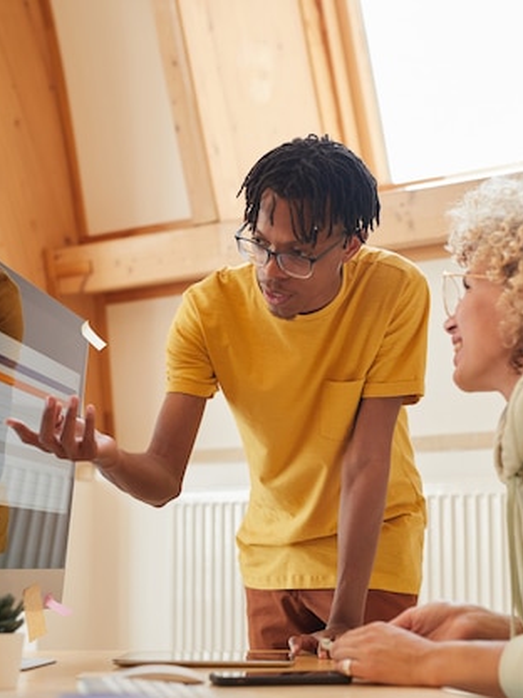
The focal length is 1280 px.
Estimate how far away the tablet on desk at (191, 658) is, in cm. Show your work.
Endpoints: (113, 660), (290, 658)
Physical size ≈ 22.8 cm
Apparent size = sqrt((290 - 113)^2 + (660 - 658)^2) = 177 px
Distance from the camera = focal length * physical size / apparent size = 1280 * 22.8 / 177 = 164.9 cm
